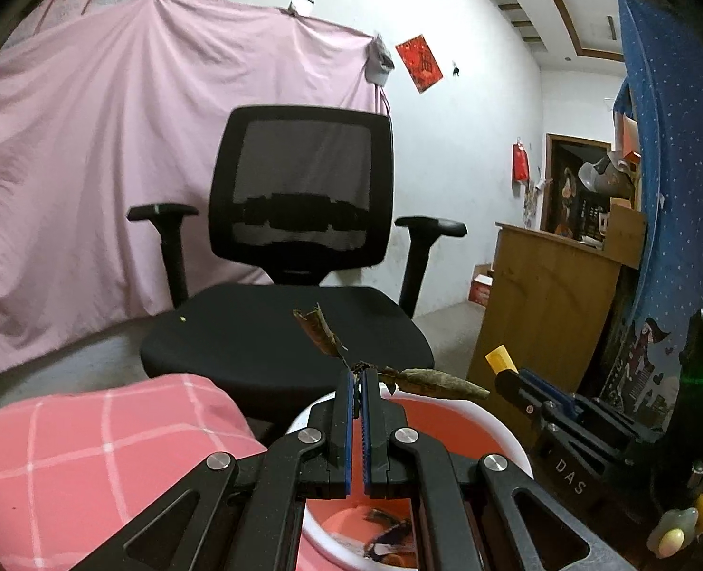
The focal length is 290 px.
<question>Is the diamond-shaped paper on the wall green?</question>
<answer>No, it's red.</answer>
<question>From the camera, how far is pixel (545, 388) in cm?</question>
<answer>15.2</answer>
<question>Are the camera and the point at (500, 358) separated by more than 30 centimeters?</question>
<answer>no</answer>
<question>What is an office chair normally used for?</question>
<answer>It is used for sitting on, usually while working at a desk.</answer>
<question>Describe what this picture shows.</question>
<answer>A two-fingered gripper holds a dry, curled leaf above a bin in a room with an office chair, a pink curtain and a wooden cabinet.</answer>
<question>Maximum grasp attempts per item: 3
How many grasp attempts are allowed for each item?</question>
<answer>Up to 3 grasp attempts are allowed for each item.</answer>
